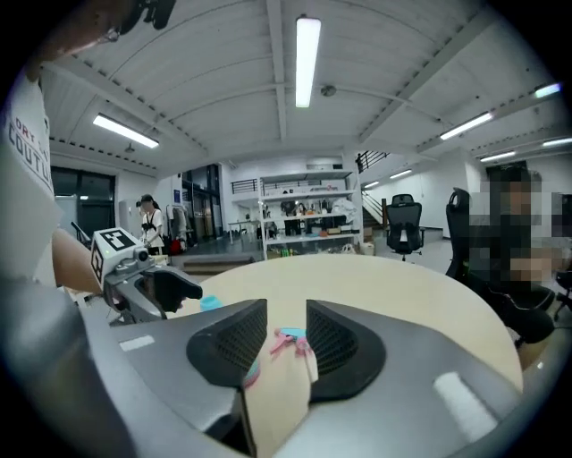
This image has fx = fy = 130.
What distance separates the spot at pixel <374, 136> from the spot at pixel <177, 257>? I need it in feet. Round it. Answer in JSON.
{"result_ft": 19}
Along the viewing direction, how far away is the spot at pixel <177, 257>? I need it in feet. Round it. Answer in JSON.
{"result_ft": 10}
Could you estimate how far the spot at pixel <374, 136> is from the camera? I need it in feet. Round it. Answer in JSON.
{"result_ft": 9}
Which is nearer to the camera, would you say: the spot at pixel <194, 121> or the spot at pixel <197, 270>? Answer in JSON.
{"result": "spot at pixel <194, 121>"}
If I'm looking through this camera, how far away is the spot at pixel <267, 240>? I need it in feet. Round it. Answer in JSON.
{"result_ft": 9}
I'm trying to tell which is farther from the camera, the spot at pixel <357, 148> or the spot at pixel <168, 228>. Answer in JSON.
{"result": "spot at pixel <168, 228>"}
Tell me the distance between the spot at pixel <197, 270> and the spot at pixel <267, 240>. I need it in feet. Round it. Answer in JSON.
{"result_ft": 6}
